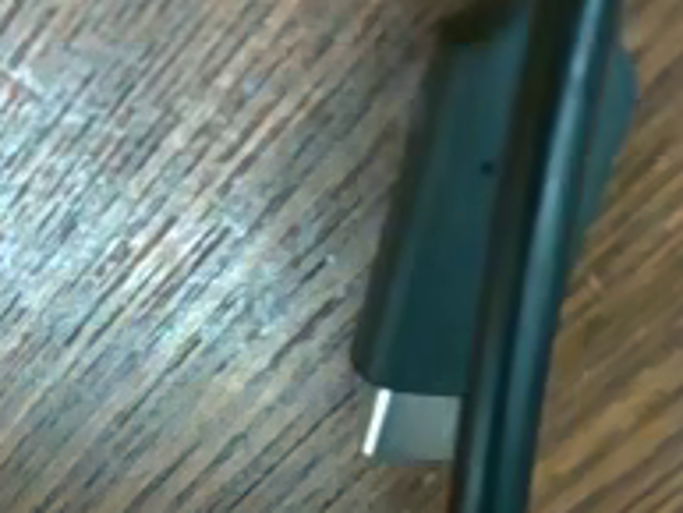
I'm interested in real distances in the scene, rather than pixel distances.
Q1. How far are the point at (504, 189) and the point at (437, 306) from each other? No need to be exact.
A1. Approx. 9 millimeters.

Q2. Find the distance between the point at (376, 111) and the point at (585, 199). No need to be exact.
A2. Approx. 15 millimeters.

Q3. Distance, the point at (359, 136) to the point at (157, 157)? No need to be exact.
A3. Approx. 14 millimeters.

